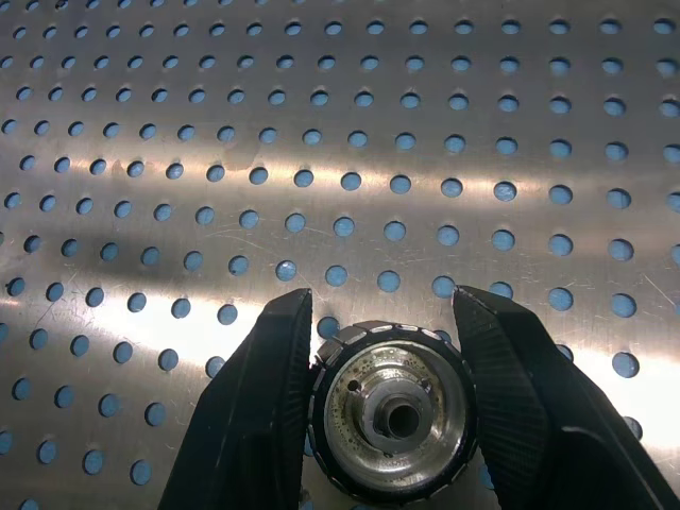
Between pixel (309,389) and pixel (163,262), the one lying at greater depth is pixel (163,262).
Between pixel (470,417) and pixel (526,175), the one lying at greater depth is pixel (526,175).
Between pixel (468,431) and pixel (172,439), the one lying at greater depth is pixel (172,439).
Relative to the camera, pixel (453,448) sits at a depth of 79 millimeters.
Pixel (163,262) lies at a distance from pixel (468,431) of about 107 millimeters.
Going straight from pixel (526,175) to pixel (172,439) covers 135 millimeters.
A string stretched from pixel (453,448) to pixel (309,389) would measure 30 millimeters.
